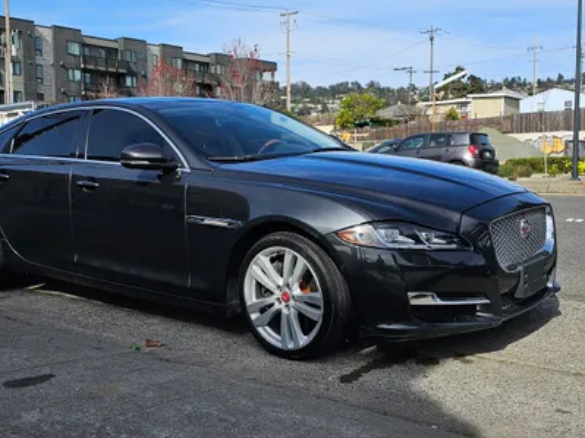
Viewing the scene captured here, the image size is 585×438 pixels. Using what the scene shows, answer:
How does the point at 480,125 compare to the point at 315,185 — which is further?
the point at 480,125

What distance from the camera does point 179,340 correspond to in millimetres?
4834

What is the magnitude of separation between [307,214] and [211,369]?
3.27 feet

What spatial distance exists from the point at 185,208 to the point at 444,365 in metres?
1.81

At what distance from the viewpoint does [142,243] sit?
5.00 metres

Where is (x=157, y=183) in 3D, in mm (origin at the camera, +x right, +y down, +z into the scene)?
(-873, -227, 4918)

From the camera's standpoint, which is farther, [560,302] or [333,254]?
[560,302]

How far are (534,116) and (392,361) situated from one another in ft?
165

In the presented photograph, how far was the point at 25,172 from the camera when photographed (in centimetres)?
590

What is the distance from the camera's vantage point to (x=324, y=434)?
3.21 metres

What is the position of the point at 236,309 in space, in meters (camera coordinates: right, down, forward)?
(-0.34, 0.55, 4.59)

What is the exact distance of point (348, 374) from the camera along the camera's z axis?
410cm

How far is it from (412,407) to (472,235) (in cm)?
101

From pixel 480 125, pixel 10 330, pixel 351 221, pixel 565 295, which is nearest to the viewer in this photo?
pixel 351 221

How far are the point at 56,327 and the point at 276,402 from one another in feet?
7.11

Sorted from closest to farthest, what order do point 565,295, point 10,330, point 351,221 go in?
point 351,221
point 10,330
point 565,295

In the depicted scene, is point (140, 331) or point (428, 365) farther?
point (140, 331)

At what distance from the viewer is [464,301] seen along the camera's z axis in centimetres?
404

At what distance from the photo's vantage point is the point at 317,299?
418 centimetres

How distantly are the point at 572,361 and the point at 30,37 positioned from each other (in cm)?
7965

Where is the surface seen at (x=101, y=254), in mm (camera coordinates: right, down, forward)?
(-1330, 246, 5292)

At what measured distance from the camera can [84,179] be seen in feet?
17.7

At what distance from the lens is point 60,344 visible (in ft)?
15.2
